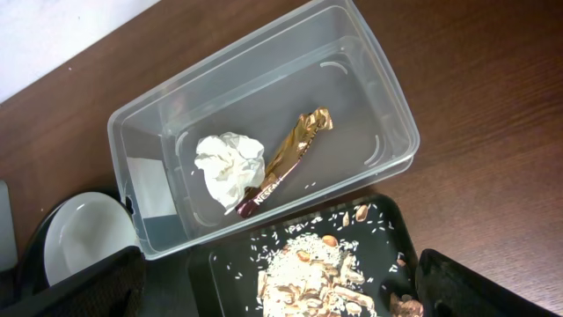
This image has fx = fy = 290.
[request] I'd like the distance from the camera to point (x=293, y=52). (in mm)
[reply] Maybe 365mm.
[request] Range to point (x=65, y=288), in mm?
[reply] Around 64mm.
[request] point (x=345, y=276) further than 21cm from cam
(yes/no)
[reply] yes
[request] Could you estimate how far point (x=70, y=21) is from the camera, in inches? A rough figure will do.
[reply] Roughly 18in from the viewpoint.
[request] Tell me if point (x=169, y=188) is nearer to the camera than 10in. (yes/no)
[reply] no
